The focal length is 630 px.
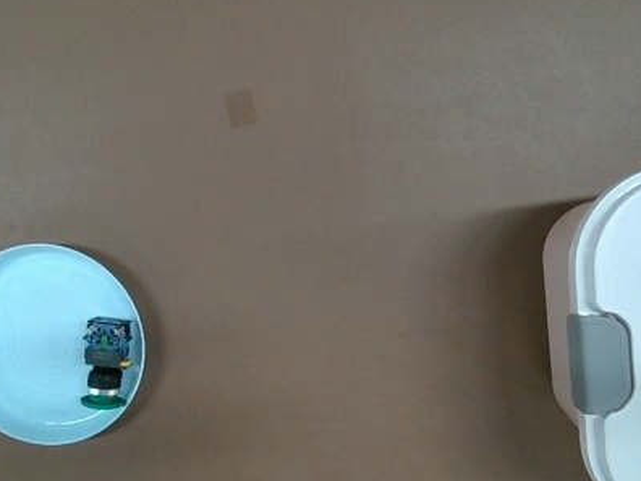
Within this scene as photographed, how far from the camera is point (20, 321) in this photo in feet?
1.816

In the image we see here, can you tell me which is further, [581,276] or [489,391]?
[489,391]

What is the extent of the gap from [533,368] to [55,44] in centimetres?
50.6

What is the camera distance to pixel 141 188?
0.550 meters

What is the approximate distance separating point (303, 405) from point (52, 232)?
0.276 metres

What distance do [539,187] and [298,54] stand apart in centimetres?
23.4

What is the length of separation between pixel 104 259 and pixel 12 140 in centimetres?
13.4

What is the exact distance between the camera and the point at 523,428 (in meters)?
0.563

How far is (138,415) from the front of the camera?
0.562 metres

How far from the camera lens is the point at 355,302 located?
55.6cm

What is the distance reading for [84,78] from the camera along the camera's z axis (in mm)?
544

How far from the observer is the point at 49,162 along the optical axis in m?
0.548

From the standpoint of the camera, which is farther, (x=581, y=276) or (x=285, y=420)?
(x=285, y=420)

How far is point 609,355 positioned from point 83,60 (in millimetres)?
472

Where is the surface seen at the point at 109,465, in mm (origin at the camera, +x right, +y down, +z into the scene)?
(-199, 212, 564)

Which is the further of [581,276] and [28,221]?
[28,221]

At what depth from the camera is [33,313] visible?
0.553 meters

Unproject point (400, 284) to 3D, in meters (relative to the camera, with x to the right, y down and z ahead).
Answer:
(0.069, 0.039, 0.556)

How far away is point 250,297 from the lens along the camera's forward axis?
556 mm

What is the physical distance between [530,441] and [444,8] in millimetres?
382

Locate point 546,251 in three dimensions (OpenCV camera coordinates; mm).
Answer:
(184, 10, 528)
